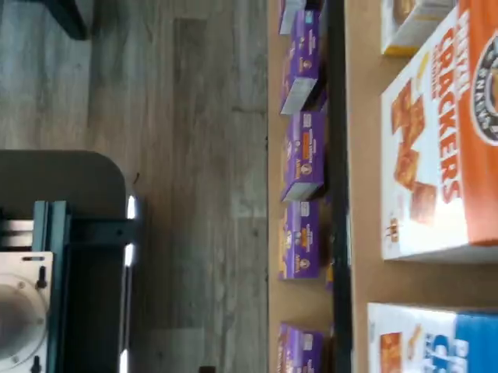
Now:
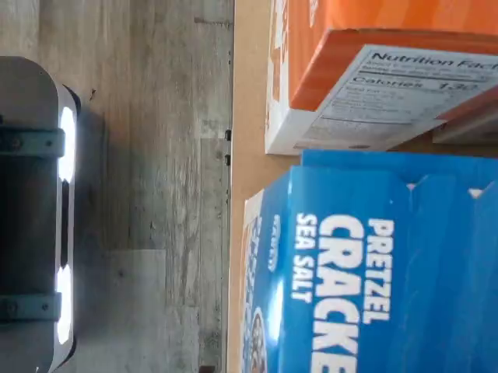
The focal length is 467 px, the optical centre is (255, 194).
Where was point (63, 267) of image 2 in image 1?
[122, 353]
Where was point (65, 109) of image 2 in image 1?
[130, 198]
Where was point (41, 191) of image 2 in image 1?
[108, 278]
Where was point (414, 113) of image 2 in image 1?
out of view
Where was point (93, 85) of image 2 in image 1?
[138, 169]
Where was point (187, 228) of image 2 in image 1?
[226, 306]
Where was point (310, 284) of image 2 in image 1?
out of view
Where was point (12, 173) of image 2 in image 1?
[82, 261]
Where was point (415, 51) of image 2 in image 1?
out of view
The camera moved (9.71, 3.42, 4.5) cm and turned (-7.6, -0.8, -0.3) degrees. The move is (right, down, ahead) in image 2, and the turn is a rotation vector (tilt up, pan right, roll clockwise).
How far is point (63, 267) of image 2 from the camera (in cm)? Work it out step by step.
Match in image 1: (122, 353)
Lens distortion: small
Without the rotation = (122, 353) rotated by (7.6, 0.8, 0.3) degrees = (133, 285)
Shift in x = 133 - 63 = 70 px
Pixels from centre = 133 - 255 = -122 px
Depth = (focal length × move right - pixels from centre × move ahead) / shift = (467 × 9.71 - (-122) × 4.5) / 70 = (4534.57 - (-549)) / 70 = 5083.57 / 70 = 72.6 cm
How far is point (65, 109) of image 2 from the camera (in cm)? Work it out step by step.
Match in image 1: (130, 198)
Lens distortion: small
Without the rotation = (130, 198) rotated by (7.6, 0.8, 0.3) degrees = (136, 135)
Shift in x = 136 - 65 = 71 px
Pixels from centre = 136 - 255 = -119 px
Depth = (focal length × move right - pixels from centre × move ahead) / shift = (467 × 9.71 - (-119) × 4.5) / 71 = (4534.57 - (-535.5)) / 71 = 5070.07 / 71 = 71.4 cm
